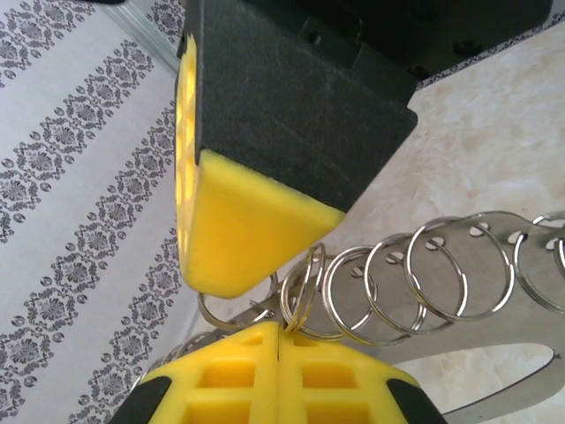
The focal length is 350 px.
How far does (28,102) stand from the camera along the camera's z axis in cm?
53.6

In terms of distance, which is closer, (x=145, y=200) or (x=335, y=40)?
(x=335, y=40)

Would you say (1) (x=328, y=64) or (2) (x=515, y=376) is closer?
(1) (x=328, y=64)

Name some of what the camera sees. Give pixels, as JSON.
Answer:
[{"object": "plate", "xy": [502, 392]}]

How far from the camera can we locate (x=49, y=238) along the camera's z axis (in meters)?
0.514

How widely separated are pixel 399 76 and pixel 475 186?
0.349 metres

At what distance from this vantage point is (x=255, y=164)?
0.225ft

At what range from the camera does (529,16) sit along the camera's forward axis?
0.227 feet

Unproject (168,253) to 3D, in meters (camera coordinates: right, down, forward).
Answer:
(-0.201, 0.070, 0.642)

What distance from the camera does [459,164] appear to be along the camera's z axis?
1.360ft

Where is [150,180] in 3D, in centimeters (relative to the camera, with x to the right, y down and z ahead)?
(-23.7, -6.5, 65.3)

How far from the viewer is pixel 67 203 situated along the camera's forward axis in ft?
1.781

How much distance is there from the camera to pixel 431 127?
0.489 metres

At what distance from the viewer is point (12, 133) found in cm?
51.2

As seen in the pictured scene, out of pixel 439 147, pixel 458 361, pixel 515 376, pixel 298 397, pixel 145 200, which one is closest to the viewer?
pixel 298 397

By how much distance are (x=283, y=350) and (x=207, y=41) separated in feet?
0.211

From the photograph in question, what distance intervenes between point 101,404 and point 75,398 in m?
0.039

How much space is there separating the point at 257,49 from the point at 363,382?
67 millimetres
